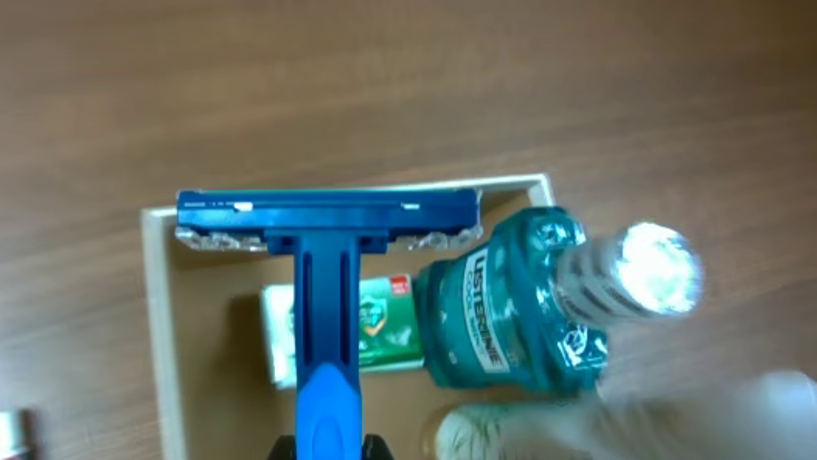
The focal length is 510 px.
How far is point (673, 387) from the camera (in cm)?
35.3
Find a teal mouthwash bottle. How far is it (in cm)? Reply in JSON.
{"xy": [522, 302], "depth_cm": 20.1}
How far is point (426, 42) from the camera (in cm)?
36.9
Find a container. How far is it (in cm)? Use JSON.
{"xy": [229, 412], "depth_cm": 29.0}
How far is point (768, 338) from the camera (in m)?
0.377
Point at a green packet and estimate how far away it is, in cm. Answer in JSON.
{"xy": [390, 351], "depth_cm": 28.9}
